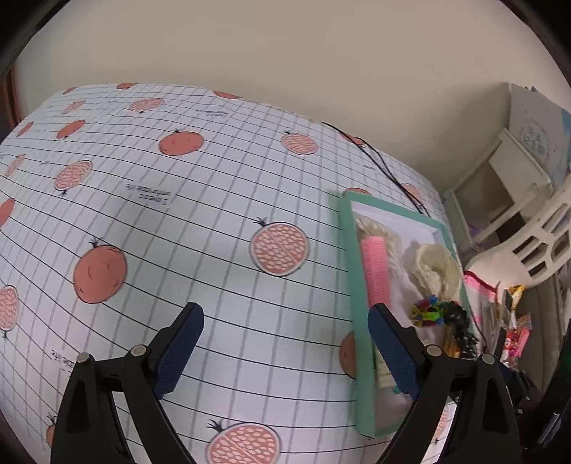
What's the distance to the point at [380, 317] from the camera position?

9.7 centimeters.

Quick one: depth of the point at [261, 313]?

19.8 centimeters.

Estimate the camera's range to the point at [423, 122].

39.6 centimeters.

